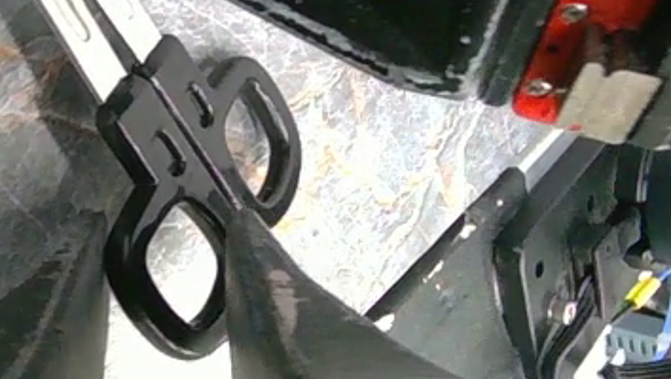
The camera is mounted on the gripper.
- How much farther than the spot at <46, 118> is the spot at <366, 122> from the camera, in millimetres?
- 75 mm
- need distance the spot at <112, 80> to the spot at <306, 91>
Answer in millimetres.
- 61 mm
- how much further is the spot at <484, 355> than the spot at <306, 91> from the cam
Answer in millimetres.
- 87 mm
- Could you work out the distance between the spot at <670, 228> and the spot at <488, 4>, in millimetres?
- 257 mm
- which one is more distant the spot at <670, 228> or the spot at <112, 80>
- the spot at <670, 228>
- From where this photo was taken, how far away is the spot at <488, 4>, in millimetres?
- 84 mm
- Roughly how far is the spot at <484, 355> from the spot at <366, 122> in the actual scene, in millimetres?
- 104 mm
